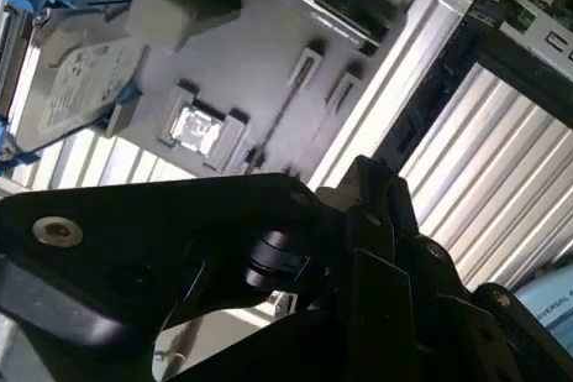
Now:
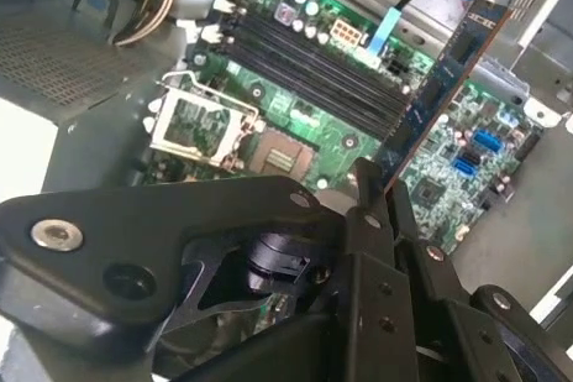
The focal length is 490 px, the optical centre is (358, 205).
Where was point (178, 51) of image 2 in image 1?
out of view
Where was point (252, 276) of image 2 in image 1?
on the gripper
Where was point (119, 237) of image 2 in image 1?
on the gripper
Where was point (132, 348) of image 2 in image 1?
on the gripper
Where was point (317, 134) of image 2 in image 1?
out of view
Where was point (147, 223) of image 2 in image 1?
on the gripper
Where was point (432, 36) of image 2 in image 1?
out of view
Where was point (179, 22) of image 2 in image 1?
out of view
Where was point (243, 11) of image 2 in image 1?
out of view
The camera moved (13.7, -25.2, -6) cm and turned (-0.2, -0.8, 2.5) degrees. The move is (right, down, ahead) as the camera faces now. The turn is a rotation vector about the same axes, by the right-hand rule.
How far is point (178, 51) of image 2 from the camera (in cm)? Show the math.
Same point in image 1: out of view, so can't triangulate
Estimated depth: about 34.3 cm
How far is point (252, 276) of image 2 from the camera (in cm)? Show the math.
Same point in image 1: it moves with the camera, so can't triangulate
Estimated depth: about 10.5 cm
